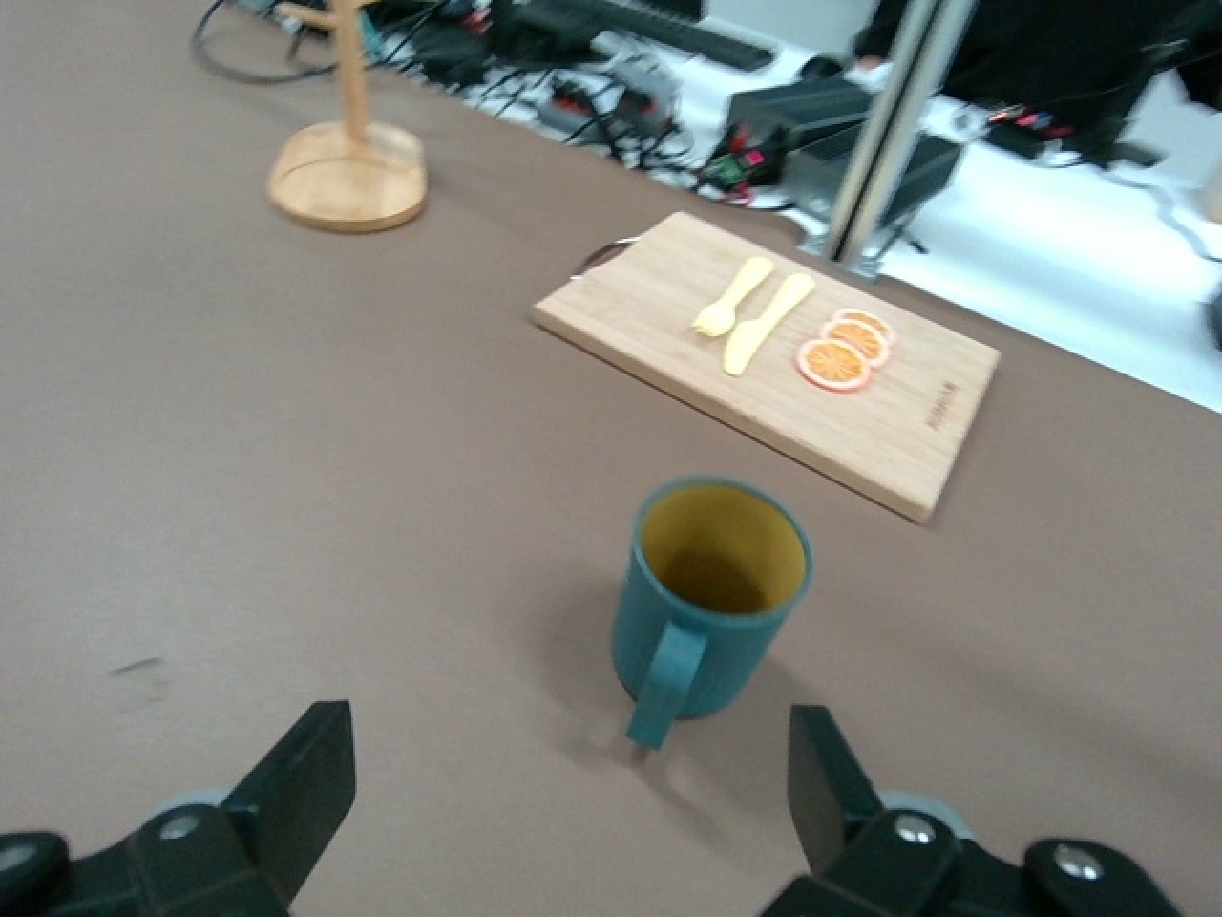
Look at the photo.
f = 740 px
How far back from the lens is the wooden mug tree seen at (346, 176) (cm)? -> 70 cm.
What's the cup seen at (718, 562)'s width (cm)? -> 7 cm.
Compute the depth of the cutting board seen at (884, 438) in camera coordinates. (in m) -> 0.53 m.
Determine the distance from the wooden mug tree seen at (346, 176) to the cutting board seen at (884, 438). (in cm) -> 55 cm.
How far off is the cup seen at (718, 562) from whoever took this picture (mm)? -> 384 mm.
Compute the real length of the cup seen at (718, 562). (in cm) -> 12 cm.
